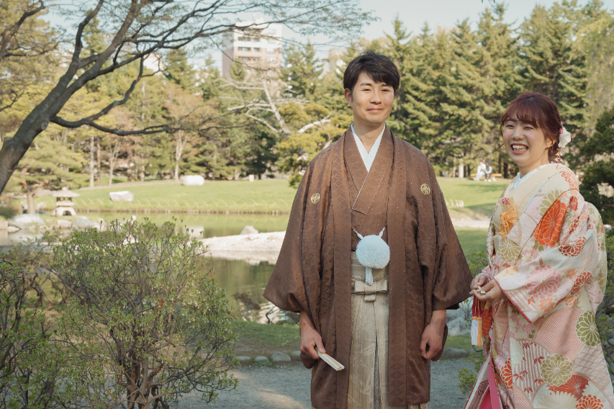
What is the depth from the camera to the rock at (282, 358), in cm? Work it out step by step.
Opposite edges: (270, 358), (291, 358)
Actual span parallel to the image plane ~ 19.6 cm
Span in pixels = 291 - 270 = 21 px
Focal length ~ 560 px
Distance from the camera = focal length * actual span / span in pixels = 560 * 19.6 / 21 = 522.7 cm
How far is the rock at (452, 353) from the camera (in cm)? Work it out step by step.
Opposite edges: (441, 354), (468, 354)
Actual span parallel to the image plane ~ 27.3 cm
Span in pixels = 468 - 441 = 27 px
Distance from the camera = focal length * actual span / span in pixels = 560 * 27.3 / 27 = 566.2 cm
